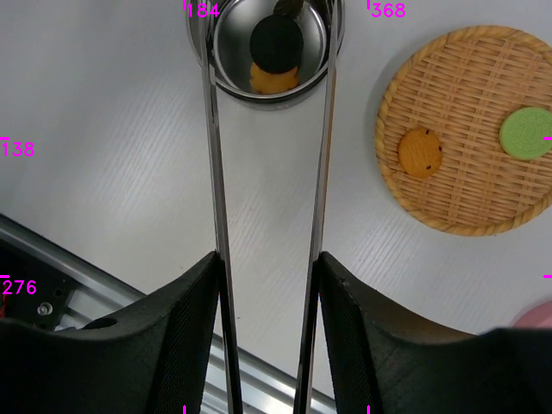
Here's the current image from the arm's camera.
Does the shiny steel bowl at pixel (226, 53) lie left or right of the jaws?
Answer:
left
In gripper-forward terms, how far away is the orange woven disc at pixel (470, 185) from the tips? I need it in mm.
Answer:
131
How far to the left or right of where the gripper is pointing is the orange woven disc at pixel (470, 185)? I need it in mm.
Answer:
180 right
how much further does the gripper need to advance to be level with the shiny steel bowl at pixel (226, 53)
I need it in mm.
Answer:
223
